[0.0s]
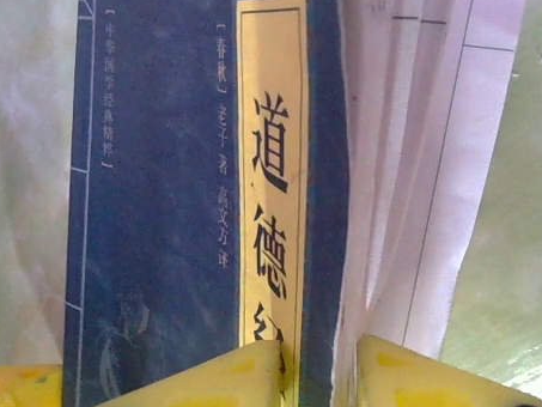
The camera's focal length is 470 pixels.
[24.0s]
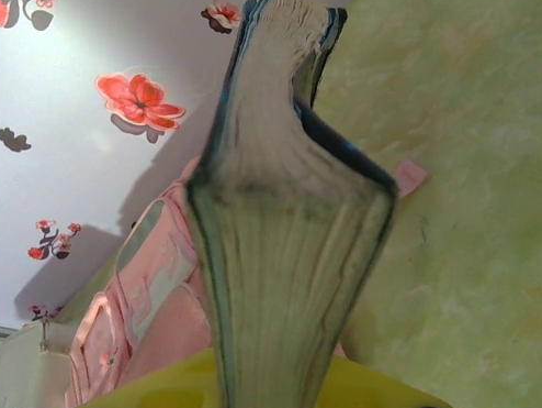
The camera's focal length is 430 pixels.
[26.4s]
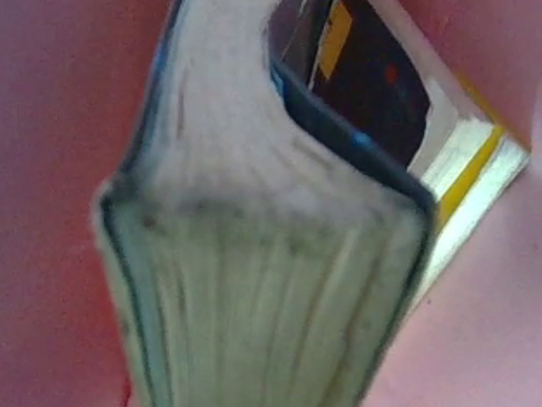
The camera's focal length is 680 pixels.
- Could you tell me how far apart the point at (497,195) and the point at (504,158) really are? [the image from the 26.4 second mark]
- 13 millimeters.
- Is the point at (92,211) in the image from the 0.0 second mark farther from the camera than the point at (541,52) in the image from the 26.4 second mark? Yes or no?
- No.
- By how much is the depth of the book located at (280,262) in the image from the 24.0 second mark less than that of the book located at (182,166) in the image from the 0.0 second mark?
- 73 millimeters.
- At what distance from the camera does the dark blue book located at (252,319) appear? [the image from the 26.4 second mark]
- 49 millimeters.
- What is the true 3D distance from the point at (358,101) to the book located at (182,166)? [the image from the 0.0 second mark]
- 62 millimeters.
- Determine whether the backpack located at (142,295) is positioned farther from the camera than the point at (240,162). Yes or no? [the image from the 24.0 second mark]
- Yes.
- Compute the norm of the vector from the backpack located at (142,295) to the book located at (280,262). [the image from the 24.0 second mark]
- 429 millimeters.
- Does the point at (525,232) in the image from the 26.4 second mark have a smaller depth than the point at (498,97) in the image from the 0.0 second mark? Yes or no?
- No.
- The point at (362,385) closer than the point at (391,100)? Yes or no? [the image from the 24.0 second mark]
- Yes.
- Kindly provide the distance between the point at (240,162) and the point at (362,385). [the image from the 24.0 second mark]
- 42 millimeters.
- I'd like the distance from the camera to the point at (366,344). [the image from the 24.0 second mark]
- 318 millimeters.
